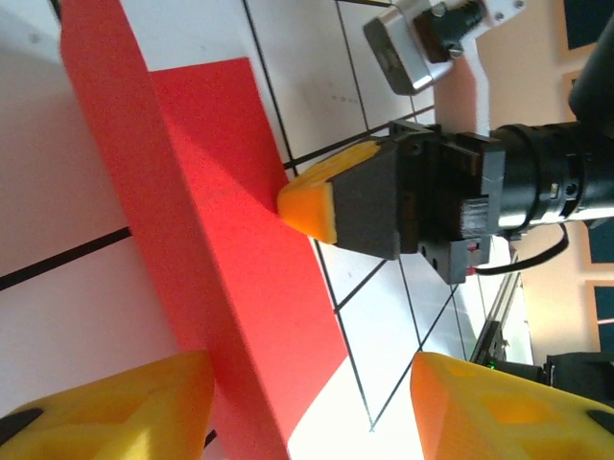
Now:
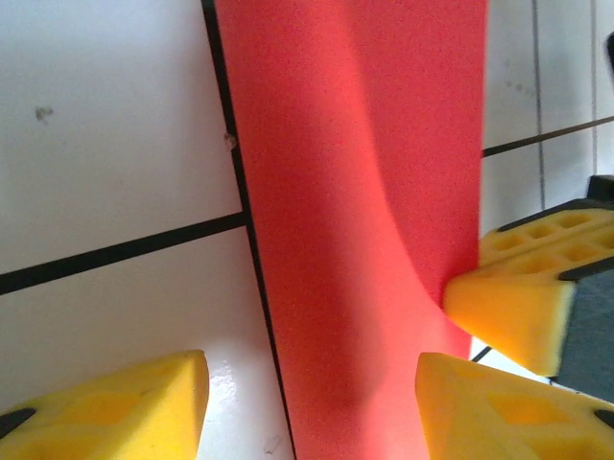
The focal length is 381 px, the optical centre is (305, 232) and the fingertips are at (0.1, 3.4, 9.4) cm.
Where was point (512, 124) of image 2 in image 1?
[343, 125]
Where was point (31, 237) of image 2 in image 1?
out of view
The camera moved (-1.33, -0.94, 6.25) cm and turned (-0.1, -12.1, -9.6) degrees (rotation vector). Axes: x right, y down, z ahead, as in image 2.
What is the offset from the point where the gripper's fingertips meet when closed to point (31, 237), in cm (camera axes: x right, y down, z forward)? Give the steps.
Match in image 1: out of view, so can't triangulate
Depth ≈ 7.6 cm
Right of the camera = (x − centre x) × depth / focal length = (31 − 305) × 7.6 / 381 = -5.5 cm
Down from the camera = (y − centre y) × depth / focal length = (237 − 232) × 7.6 / 381 = 0.1 cm
Offset = (right, down, depth) − fingertips = (-5.5, 0.1, 7.6) − (0.1, 3.4, 9.4) = (-5.6, -3.3, -1.8) cm
Between the fingers? no
